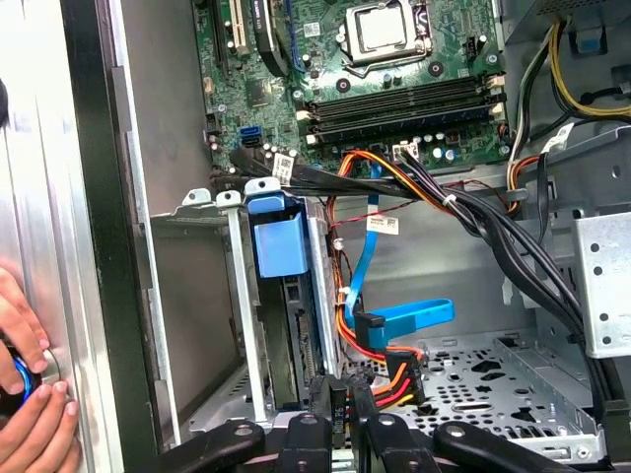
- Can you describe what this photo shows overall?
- The photo looks into an open metal computer case, with a green motherboard at the top and bundles of black and coloured cables running across the middle. There are blue plastic parts and a perforated metal panel lower down. A person's fingers are visible at the left edge, and a black gripper reaches in from the bottom.
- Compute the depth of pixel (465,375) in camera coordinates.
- Depth: 27 cm.
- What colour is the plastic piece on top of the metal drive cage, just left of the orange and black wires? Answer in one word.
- Blue
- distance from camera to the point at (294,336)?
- 19 cm.
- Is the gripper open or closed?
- Closed, or nearly closed
